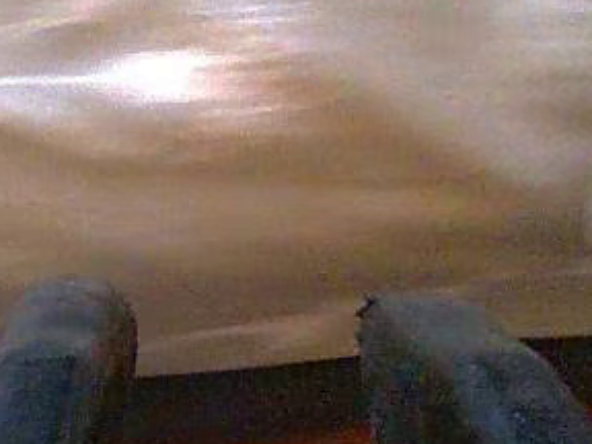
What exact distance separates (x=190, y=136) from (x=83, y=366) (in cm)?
22.2

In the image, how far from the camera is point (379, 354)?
3.62 inches

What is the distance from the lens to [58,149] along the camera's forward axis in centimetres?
28.2

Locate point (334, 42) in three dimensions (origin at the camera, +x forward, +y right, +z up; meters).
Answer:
(0.288, 0.012, 0.061)

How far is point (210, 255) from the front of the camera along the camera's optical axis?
1.061 ft

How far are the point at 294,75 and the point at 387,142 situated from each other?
4.3 centimetres

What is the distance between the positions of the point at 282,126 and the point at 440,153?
6.0 centimetres

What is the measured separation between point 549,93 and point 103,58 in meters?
0.16

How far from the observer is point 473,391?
71 millimetres

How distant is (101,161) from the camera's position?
286 millimetres

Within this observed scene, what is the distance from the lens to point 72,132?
0.28 m

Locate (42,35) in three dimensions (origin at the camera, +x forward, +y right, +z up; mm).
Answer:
(280, -89, 64)

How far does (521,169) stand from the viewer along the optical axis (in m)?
0.32

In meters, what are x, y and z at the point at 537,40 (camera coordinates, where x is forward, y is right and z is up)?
(0.302, 0.084, 0.064)

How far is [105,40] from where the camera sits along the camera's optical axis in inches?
11.12

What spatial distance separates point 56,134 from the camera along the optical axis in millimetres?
281
